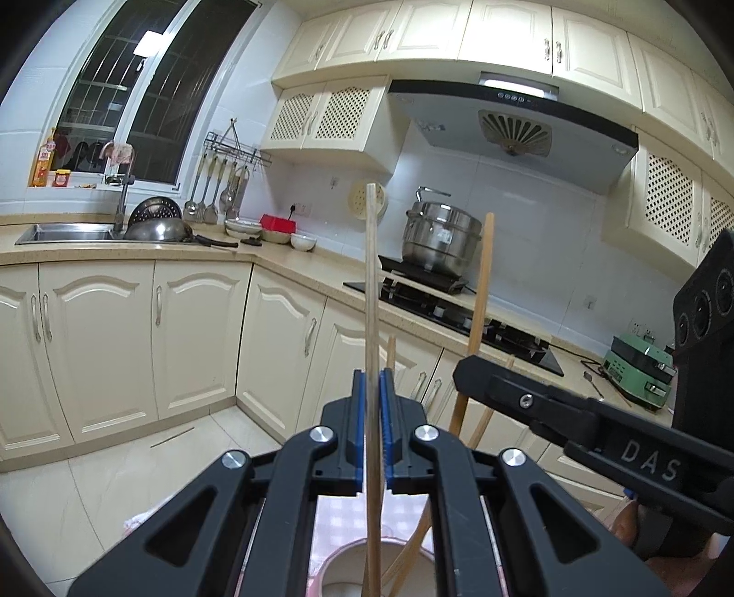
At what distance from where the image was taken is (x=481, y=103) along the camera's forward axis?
0.699m

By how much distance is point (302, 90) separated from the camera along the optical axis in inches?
48.77

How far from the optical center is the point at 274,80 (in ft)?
3.953

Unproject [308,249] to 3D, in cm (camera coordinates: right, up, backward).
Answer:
(-35.4, 33.9, -159.4)

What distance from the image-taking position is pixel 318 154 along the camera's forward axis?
1.329 meters

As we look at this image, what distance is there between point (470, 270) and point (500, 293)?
0.172m

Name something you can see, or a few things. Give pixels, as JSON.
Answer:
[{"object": "cup", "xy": [349, 565]}]

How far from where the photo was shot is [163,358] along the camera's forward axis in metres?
0.836

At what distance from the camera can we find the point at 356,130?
1092 mm

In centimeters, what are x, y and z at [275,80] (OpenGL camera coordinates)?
(-56.2, 134.8, -120.6)

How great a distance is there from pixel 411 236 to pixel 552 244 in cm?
65.6

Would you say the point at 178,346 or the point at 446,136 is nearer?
the point at 178,346

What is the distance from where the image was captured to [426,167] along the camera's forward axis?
1280 mm

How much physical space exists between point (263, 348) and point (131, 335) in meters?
0.547

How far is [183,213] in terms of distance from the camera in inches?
46.33

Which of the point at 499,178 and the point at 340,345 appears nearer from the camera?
the point at 340,345

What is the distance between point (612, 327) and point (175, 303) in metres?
1.776
